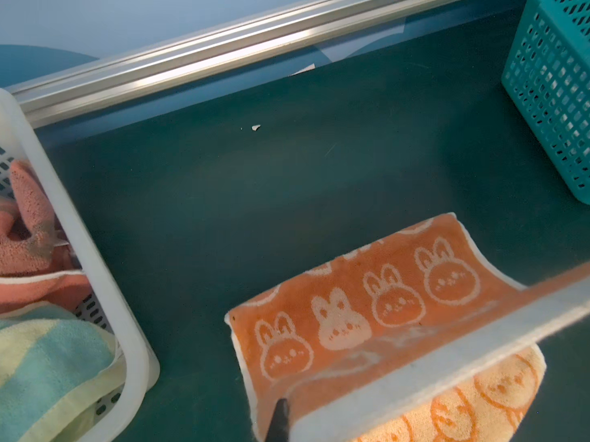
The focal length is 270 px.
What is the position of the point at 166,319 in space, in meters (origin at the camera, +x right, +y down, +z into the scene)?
(-0.133, 0.096, 0.272)

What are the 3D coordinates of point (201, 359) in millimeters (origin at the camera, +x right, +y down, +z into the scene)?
(-92, 127, 256)

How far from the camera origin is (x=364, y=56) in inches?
15.87

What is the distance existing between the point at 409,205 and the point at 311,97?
188 mm

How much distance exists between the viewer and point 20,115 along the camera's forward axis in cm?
25.2

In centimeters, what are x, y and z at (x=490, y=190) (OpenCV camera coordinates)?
(22.3, -3.1, 31.5)

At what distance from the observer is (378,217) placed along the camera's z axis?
0.31 m

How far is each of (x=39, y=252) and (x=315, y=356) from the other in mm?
258

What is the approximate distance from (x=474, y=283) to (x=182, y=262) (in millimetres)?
306

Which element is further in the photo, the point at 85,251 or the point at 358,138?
the point at 358,138

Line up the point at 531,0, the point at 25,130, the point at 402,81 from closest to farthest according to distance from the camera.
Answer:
the point at 25,130 → the point at 531,0 → the point at 402,81

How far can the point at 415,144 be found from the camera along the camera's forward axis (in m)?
0.34

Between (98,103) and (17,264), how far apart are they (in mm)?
193

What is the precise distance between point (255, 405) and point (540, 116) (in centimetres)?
41.8

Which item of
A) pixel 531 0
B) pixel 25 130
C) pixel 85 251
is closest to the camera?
pixel 85 251

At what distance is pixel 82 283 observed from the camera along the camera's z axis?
256 mm

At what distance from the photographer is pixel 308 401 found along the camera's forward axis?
18.1cm

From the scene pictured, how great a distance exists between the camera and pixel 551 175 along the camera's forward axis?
0.32 metres

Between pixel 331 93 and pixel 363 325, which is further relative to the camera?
pixel 331 93

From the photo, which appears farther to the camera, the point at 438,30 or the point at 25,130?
the point at 438,30

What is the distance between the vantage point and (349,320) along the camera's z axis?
10.26 inches

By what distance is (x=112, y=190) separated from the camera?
13.25 inches

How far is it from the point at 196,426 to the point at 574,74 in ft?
1.51
